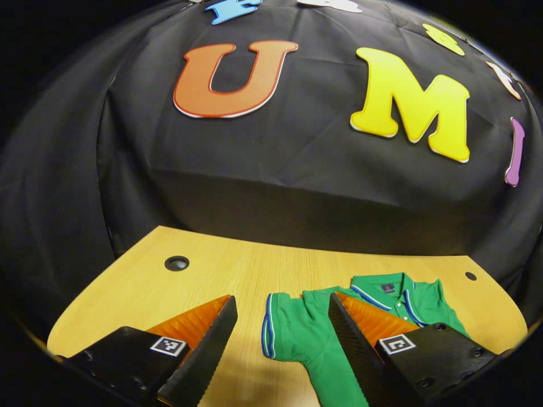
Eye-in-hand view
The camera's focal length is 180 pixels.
distance from the surface at x=224, y=144 to the surface at x=331, y=125 (centimeters) = 21.2
dist the surface at x=297, y=172 to the surface at x=346, y=225 (centimeters) = 18.0
estimated 3D distance, the surface at x=188, y=307 to the surface at x=261, y=167 (centimeters) = 31.2
distance camera to the surface at x=346, y=225 (centimeters) = 38.4
distance from camera to the surface at x=297, y=172 (centimeters) = 34.5
distance from camera to the surface at x=383, y=206 (centimeters) = 35.4
the surface at x=331, y=125 depth (centimeters) = 30.3
